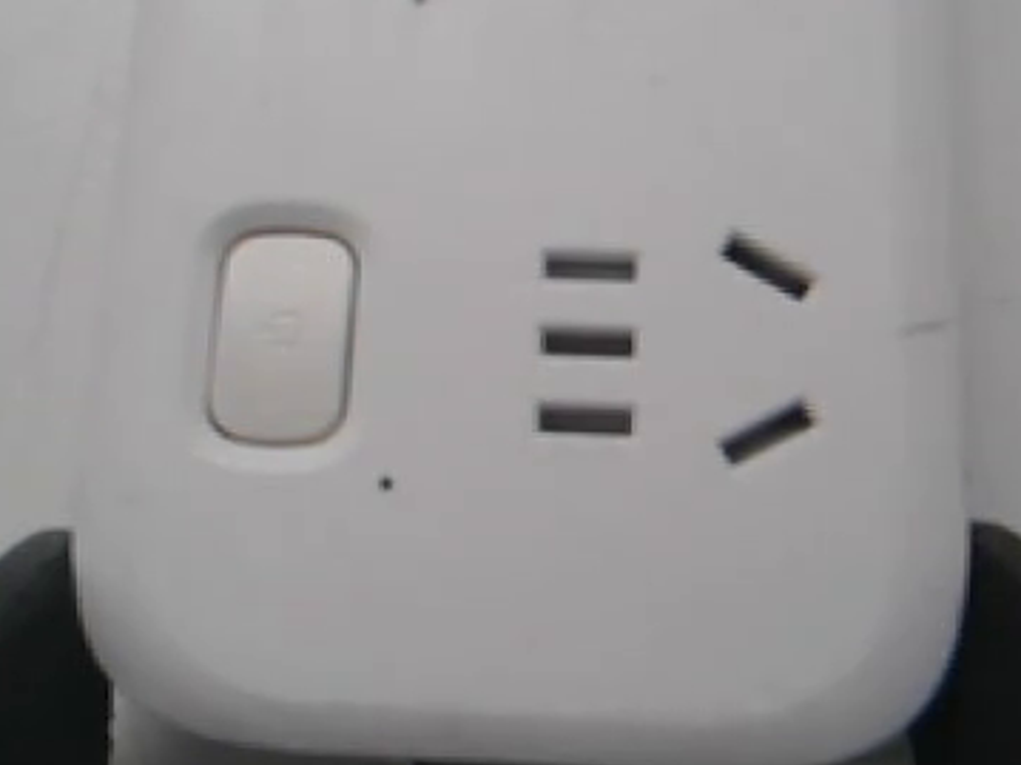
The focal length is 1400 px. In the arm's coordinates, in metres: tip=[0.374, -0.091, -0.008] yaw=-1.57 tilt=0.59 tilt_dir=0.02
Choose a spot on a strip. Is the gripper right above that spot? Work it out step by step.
Strip: at (510, 120)
Spot straight below the gripper: (523, 685)
Gap right in the picture ≈ -0.001 m
Gap up in the picture ≈ 0.041 m
Picture right, in the arm's axes = (cos(yaw), sin(yaw)) = (cos(-1.57), sin(-1.57)) = (0.001, -1.000)
Picture up, in the arm's axes = (-sin(yaw), cos(yaw)) = (1.000, 0.001)
Move = gap right · picture right + gap up · picture up = -0.001 · (0.001, -1.000) + 0.041 · (1.000, 0.001) = (0.041, 0.001) m
Goal = tip + move = (0.374, -0.091) + (0.041, 0.001) = (0.415, -0.090) m
Length of the move = √(0.041² + 0.001²) = 0.041 m
Lined up (within 0.02 m)? 0.041 ≥ 0.02, so no
